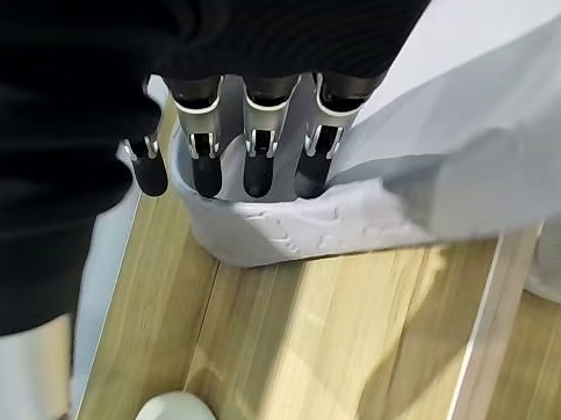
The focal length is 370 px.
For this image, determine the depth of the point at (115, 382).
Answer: 303 millimetres
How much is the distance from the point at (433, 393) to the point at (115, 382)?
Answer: 283 millimetres
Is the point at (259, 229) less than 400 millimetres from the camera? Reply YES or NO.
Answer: YES
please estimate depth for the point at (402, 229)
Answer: 140 millimetres
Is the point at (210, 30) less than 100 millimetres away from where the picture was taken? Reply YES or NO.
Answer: YES
